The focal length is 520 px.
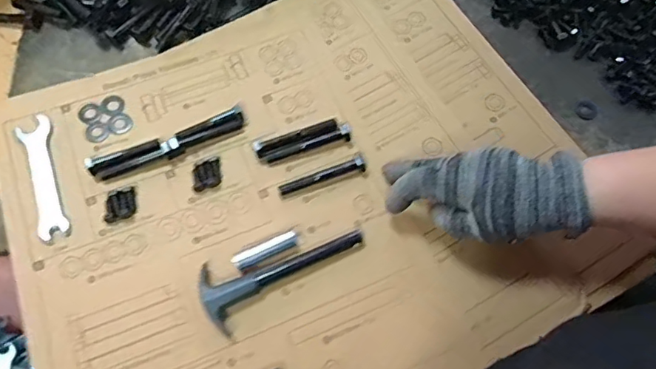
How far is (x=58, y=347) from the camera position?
0.385 metres

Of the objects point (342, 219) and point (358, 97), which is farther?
point (358, 97)

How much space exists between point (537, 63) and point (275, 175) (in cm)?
28.0

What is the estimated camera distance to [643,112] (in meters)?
0.482

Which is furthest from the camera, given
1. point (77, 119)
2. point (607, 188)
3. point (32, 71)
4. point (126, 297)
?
point (32, 71)

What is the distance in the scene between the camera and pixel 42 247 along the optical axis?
413 millimetres

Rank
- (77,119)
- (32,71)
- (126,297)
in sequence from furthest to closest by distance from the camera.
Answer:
(32,71) → (77,119) → (126,297)

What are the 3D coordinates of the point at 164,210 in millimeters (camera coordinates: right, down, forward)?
(-133, 21, 428)

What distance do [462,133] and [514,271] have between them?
126 mm

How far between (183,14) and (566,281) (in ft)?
1.402

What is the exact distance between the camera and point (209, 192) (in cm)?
43.5

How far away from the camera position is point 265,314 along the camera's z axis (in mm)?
399

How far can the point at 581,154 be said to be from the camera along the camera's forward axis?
436mm

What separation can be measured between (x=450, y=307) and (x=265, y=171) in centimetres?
18.7

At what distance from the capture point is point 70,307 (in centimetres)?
39.7

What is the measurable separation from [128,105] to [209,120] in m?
0.079

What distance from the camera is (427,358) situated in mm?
388

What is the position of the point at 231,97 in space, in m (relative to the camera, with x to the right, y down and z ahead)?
(-0.087, -0.079, 0.468)

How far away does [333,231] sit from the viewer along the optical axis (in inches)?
16.55

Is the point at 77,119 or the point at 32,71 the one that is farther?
the point at 32,71

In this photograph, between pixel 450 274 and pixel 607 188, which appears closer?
pixel 607 188

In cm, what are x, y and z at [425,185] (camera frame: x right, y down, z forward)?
(7.1, 0.1, 37.1)

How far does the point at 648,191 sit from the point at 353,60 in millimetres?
271
